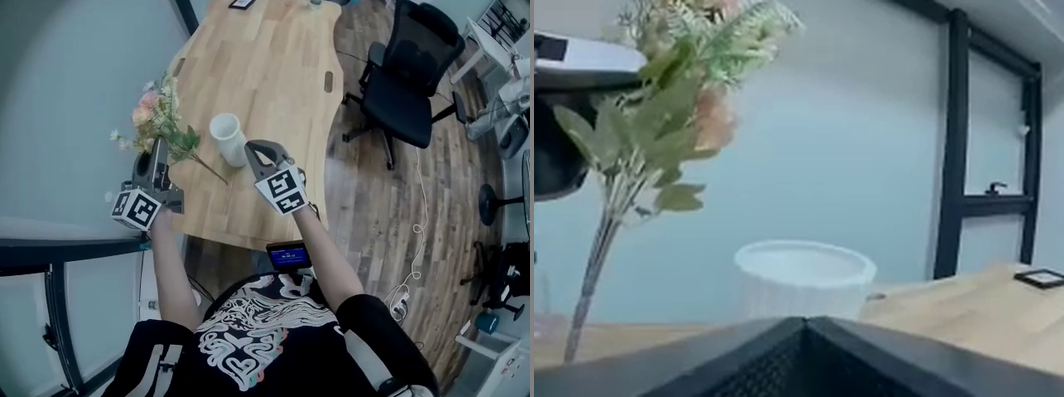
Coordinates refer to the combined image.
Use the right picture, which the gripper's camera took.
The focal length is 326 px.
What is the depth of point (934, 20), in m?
1.379
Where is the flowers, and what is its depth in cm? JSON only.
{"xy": [684, 57], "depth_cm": 20.9}
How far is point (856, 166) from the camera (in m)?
1.174
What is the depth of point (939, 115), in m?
1.407
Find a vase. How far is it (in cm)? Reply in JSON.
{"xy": [811, 261], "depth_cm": 18.7}
